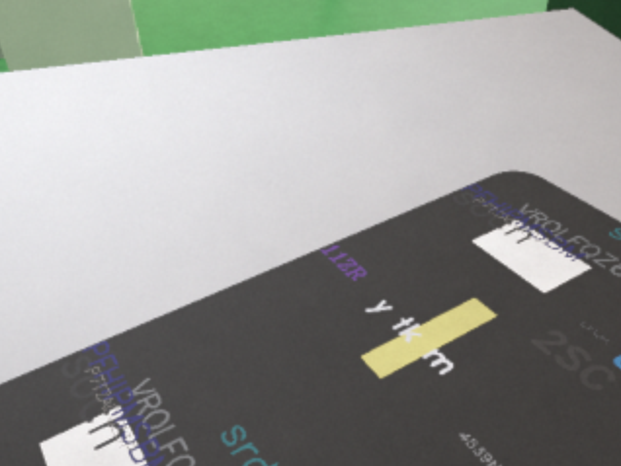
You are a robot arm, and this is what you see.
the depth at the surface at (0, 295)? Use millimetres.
311 mm
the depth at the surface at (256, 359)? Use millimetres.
267 mm
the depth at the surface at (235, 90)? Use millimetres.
479 mm
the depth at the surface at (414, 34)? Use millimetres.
547 mm
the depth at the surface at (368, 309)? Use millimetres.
287 mm
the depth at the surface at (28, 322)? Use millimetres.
295 mm
